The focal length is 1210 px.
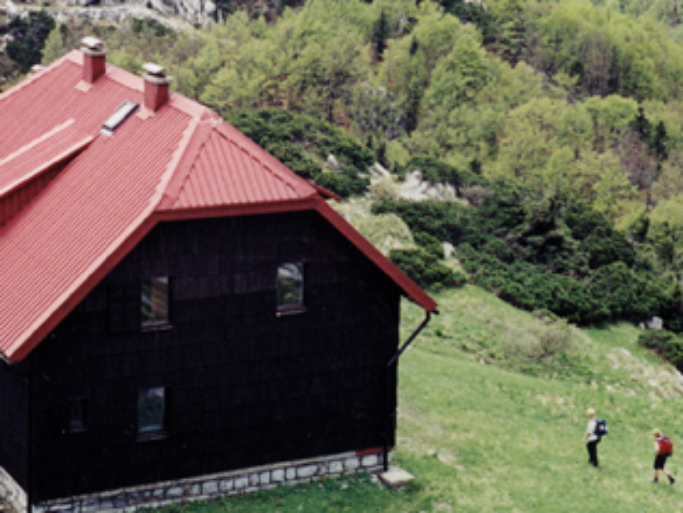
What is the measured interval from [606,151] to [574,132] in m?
2.06

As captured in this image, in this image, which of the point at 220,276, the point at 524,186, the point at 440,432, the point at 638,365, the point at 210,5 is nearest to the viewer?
the point at 220,276

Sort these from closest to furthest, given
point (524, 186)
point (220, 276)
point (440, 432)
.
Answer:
1. point (220, 276)
2. point (440, 432)
3. point (524, 186)

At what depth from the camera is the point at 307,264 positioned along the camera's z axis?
75.2ft

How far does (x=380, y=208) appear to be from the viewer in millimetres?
51021

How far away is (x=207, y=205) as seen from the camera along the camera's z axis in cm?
2133

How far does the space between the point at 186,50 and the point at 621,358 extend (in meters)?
39.3

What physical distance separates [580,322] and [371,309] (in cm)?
2090

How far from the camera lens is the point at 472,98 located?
6925 centimetres

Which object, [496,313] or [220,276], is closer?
[220,276]

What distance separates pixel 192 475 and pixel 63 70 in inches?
429

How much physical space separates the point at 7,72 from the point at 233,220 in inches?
1853

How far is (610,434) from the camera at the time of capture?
3010cm

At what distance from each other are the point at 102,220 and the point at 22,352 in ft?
9.97

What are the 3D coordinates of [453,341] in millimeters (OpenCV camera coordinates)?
(3432, 2626, 37900)

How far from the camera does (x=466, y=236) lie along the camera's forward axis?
51.0 metres

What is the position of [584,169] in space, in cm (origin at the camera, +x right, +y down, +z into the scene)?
(1281, -464, 6525)

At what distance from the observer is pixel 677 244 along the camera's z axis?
199 ft

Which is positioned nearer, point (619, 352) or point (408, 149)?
point (619, 352)

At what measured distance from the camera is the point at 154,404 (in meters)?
22.3

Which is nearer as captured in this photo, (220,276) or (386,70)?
(220,276)

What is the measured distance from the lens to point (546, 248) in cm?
5124

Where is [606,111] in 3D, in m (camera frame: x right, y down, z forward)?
(15.59, -8.63, 72.98)
